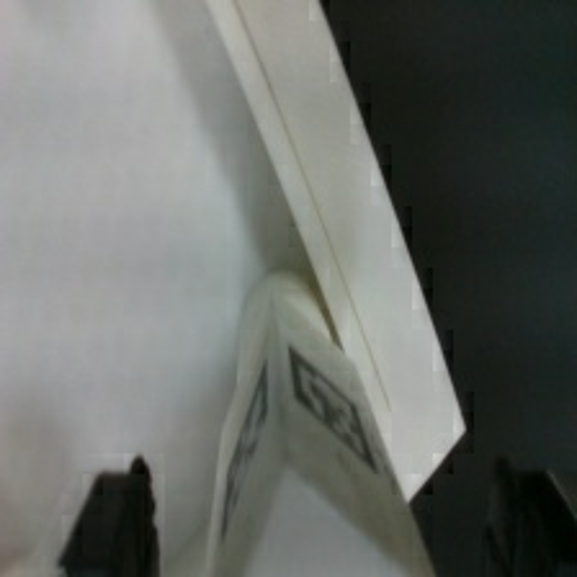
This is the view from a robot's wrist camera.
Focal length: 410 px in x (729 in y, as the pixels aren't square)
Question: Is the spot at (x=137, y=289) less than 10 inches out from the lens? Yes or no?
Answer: Yes

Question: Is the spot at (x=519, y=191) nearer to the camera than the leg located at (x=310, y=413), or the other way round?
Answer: The leg located at (x=310, y=413)

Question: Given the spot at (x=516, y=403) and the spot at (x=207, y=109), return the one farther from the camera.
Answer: The spot at (x=516, y=403)

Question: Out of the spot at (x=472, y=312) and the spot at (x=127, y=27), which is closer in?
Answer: The spot at (x=127, y=27)

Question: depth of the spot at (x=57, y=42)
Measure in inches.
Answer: 5.5 inches

